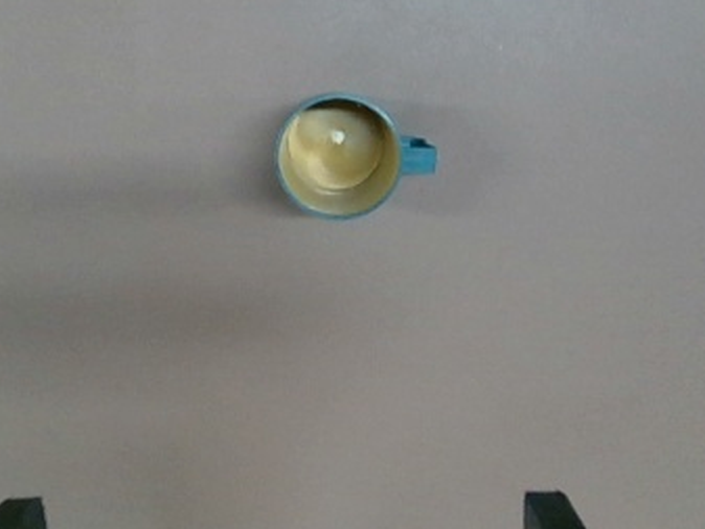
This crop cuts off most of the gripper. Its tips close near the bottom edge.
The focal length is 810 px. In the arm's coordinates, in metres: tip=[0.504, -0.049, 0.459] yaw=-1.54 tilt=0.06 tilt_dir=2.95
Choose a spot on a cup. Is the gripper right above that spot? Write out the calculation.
Cup: at (342, 153)
Spot straight below the gripper: (327, 190)
Offset right in the picture: about 0.011 m
Offset up in the picture: about 0.027 m
Picture right, in the arm's axes = (cos(yaw), sin(yaw)) = (cos(-1.54), sin(-1.54)) = (0.031, -1.000)
Picture up, in the arm's axes = (-sin(yaw), cos(yaw)) = (1.000, 0.031)
Move = offset right * picture right + offset up * picture up = 0.011 * (0.031, -1.000) + 0.027 * (1.000, 0.031) = (0.027, -0.010) m
Goal = tip + move = (0.504, -0.049) + (0.027, -0.010) = (0.531, -0.059) m
Distance to move = sqrt(0.027^2 + (-0.010)^2) = 0.029 m
Lined up (within 0.02 m)? 0.029 >= 0.02, so no
